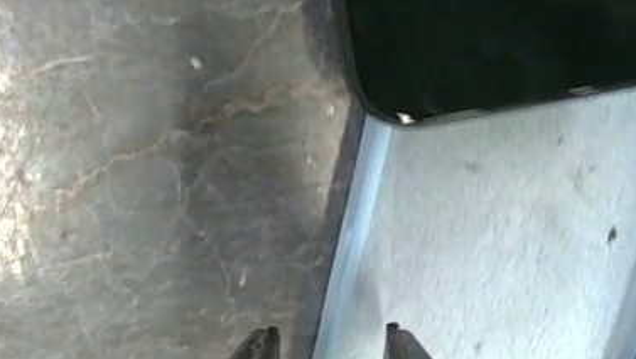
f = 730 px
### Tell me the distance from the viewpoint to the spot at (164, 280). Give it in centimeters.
About 15.1cm from the camera.

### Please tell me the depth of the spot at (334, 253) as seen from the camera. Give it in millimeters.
I'd say 156mm.

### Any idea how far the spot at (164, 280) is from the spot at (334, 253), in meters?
0.036m

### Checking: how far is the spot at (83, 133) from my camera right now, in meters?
Maybe 0.141m.

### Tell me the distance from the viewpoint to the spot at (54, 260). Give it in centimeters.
Looks like 14.6cm.

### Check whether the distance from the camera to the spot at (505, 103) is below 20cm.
yes

